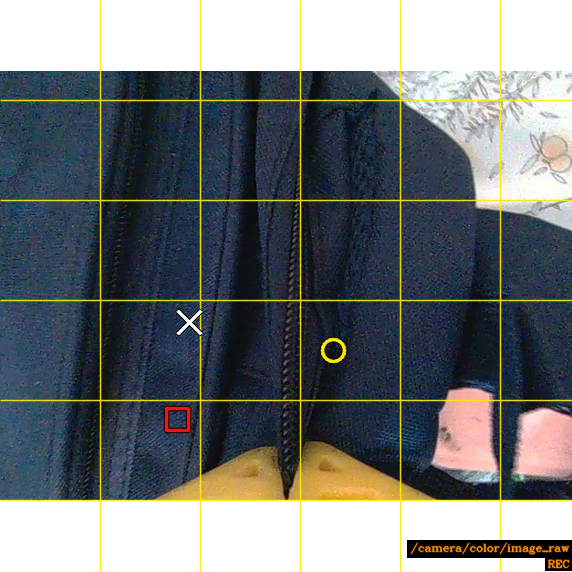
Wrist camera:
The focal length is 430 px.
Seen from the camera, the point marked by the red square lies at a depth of 9 centimetres.
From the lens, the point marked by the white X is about 9 centimetres away.
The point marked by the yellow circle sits 10 centimetres from the camera.
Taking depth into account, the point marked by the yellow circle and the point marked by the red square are 4 centimetres apart.
